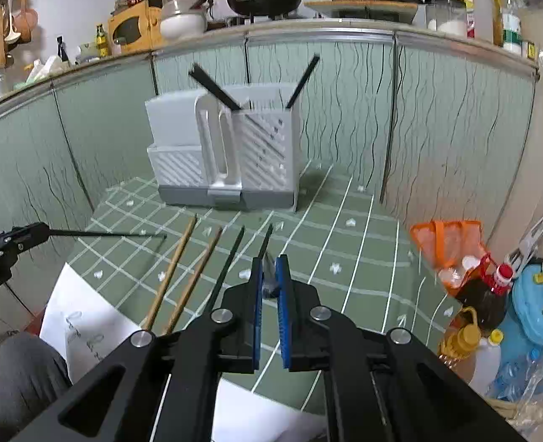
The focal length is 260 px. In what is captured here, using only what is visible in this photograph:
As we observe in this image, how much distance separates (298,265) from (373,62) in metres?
0.574

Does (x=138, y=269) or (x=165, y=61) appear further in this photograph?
(x=165, y=61)

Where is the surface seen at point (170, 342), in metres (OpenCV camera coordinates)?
(-0.033, 0.040, 0.074)

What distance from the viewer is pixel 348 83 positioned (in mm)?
618

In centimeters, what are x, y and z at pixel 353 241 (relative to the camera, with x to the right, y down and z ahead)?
(11.4, 2.9, 34.6)

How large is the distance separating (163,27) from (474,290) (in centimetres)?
127.4

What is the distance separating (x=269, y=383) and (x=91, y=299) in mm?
251

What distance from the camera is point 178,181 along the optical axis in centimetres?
40.7

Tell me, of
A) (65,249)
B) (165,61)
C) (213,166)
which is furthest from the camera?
(165,61)

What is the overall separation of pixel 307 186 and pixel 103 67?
2.722 feet

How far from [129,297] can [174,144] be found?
244 millimetres

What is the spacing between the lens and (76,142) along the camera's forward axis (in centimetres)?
66.0

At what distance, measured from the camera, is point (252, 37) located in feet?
2.104

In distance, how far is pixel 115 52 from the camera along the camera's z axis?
38.06 inches

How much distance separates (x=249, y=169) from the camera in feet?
1.209

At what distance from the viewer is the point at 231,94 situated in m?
0.372

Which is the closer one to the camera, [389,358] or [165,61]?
[389,358]

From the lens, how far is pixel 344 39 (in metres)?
0.545

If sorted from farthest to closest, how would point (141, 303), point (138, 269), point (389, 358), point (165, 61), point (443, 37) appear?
point (165, 61) → point (443, 37) → point (138, 269) → point (141, 303) → point (389, 358)

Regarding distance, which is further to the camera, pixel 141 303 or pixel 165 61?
pixel 165 61

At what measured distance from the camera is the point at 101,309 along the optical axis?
26.3cm

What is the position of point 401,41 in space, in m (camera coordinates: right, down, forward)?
(0.335, -0.443, 0.473)

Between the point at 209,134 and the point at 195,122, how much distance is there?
30 millimetres
